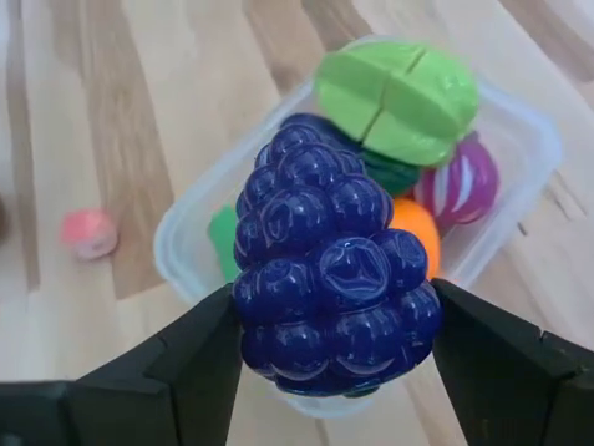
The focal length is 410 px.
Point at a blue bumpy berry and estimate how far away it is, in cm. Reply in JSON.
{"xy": [338, 303], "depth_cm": 8.6}
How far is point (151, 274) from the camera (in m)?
0.24
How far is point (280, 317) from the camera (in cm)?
8.8
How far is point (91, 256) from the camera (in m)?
0.24
